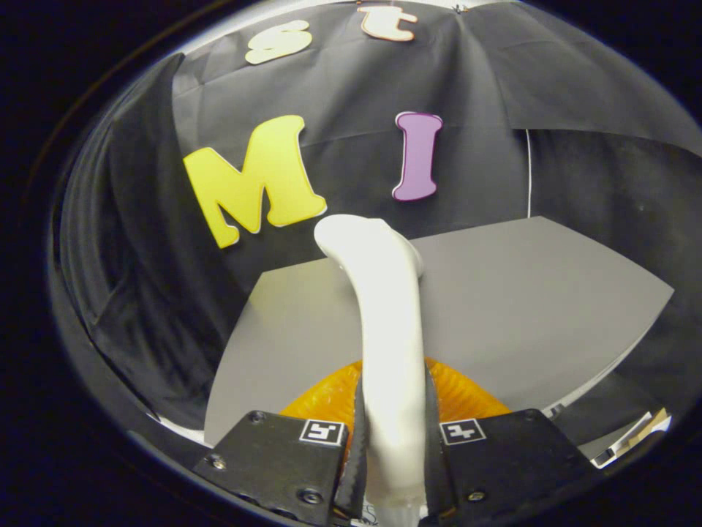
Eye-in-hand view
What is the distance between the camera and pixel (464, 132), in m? 0.524
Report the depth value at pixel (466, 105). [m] 0.472
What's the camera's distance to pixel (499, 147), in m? 0.512
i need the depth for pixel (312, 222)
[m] 0.621
